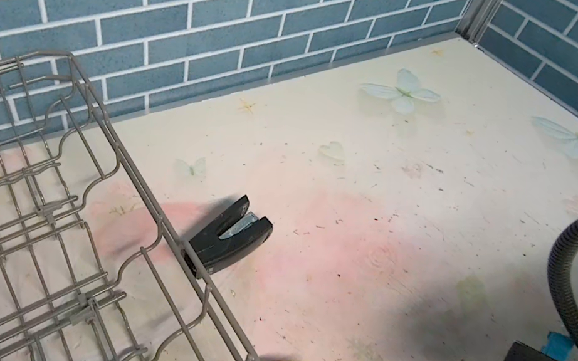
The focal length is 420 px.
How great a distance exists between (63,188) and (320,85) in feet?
1.34

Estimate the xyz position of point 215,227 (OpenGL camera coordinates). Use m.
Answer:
(-0.079, -0.047, -0.433)

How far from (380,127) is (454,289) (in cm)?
23.0

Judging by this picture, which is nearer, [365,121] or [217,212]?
[217,212]

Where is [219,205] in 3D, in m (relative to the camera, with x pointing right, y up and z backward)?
(-0.084, -0.029, -0.489)

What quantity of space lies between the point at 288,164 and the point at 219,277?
0.590 feet

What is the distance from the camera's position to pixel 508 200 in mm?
609

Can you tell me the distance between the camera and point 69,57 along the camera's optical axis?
1.541 feet

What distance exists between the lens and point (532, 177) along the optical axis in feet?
2.12

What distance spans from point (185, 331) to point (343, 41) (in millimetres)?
552

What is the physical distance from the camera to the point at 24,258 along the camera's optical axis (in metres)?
0.38

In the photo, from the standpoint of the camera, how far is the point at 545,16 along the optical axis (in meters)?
0.83

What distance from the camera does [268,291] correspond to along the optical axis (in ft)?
1.44

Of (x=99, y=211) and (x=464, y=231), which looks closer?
(x=99, y=211)

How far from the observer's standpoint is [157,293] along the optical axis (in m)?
0.40

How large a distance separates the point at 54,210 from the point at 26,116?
0.15 meters

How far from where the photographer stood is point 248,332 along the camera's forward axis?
40.6 cm

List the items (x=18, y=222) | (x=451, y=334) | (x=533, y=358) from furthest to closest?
(x=451, y=334) > (x=18, y=222) > (x=533, y=358)

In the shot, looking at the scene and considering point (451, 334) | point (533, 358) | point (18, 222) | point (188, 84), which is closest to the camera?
point (533, 358)

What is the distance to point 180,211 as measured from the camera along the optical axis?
46.9cm

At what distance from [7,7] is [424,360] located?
1.783ft

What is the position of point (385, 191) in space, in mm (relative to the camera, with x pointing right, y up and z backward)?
(108, -13, -568)

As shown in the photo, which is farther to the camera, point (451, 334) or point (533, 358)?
point (451, 334)
